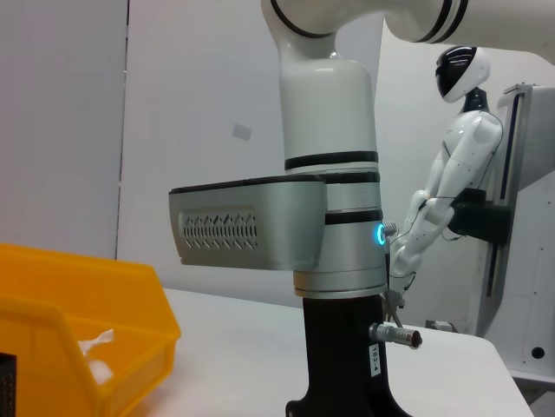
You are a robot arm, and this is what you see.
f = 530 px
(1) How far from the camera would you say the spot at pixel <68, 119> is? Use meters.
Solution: 0.755
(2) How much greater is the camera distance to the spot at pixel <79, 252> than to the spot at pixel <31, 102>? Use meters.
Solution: 0.130
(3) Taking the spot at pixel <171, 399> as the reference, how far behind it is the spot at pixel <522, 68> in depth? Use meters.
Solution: 1.895
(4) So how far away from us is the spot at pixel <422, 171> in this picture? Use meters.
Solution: 2.516
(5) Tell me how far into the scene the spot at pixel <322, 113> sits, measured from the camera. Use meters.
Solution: 0.337
